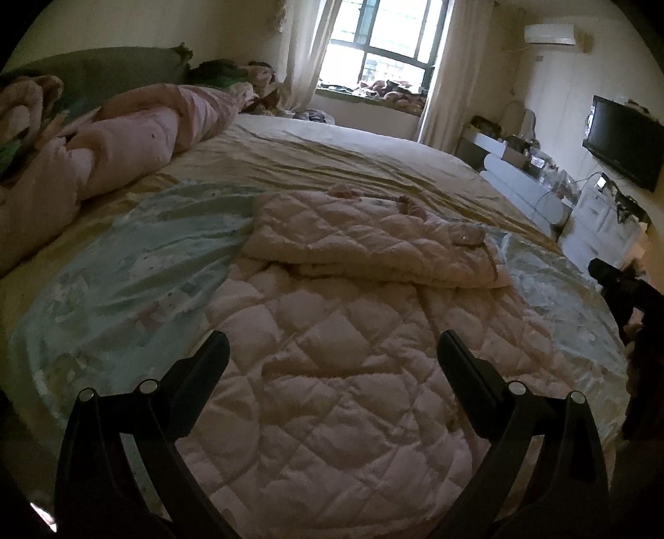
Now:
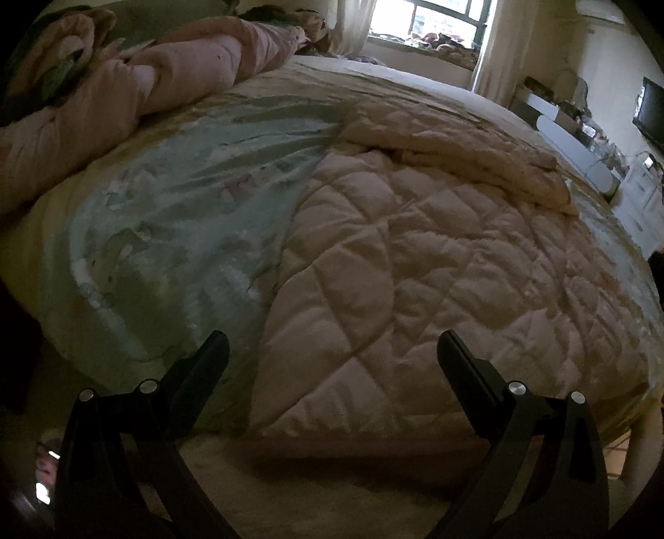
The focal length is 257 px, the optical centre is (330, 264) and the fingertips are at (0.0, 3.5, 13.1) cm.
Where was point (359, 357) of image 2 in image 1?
[230, 485]
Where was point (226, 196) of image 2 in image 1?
[140, 328]
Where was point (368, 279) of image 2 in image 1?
[233, 432]
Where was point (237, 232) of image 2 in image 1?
[147, 370]
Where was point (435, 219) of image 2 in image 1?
[313, 357]
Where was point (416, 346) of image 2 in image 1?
[274, 481]
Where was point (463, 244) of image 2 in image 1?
[333, 385]
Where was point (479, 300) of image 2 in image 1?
[333, 447]
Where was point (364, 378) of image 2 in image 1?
[234, 499]
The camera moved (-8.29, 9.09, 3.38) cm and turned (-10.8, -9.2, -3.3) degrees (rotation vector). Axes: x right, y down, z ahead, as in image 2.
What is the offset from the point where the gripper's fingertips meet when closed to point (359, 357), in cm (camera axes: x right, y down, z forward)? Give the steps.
Match in image 1: (230, 485)
Lens distortion: too large to triangulate
Depth by eye ≈ 14.5 cm
Right of the camera ≈ 1.7 cm
Down from the camera ≈ 5.5 cm
From the fingertips = (right, down, depth) − fingertips = (1.7, 5.5, 14.5) − (0.0, 3.5, 13.1) = (1.7, 2.0, 1.4) cm
If I closed now, would that point be between the fingertips? no
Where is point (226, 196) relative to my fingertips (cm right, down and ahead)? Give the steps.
Match in image 1: (140, 328)
Lens distortion: too large to triangulate
Depth by eye ≈ 26.0 cm
Right of the camera ≈ -11.4 cm
Down from the camera ≈ -7.5 cm
From the fingertips = (right, down, depth) − fingertips = (-11.4, -7.5, 26.0) − (0.0, 3.5, 13.1) = (-11.4, -11.0, 12.9) cm
If I closed now, would that point be between the fingertips? no
